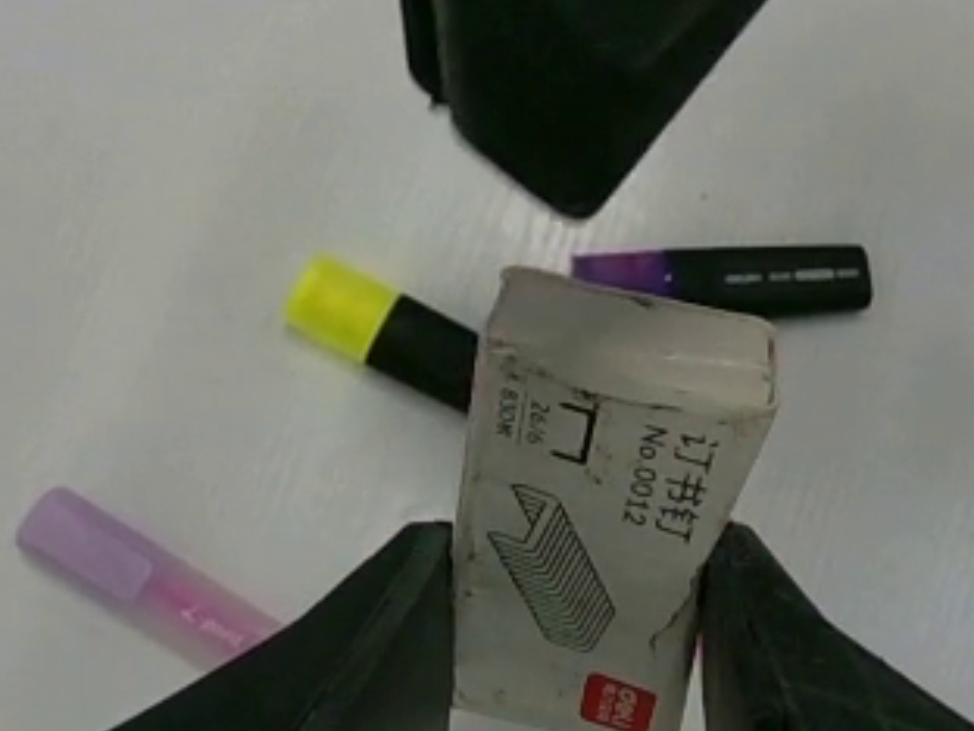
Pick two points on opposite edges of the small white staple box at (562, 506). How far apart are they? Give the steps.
Actual size ≈ 2.7 cm
Edges: (459, 483), (715, 540)
Size in the image = √((715 - 459)² + (540 - 483)²) = 262 px
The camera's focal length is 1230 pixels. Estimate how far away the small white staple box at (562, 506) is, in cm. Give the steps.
Depth = focal length · actual size / size in the image = 1230 · 2.7 / 262 = 12.7 cm
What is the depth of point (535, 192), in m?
0.087
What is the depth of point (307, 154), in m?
0.428
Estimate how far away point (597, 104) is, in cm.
8.4
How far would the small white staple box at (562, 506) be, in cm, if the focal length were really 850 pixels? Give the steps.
Depth = focal length · actual size / size in the image = 850 · 2.7 / 262 = 8.8 cm
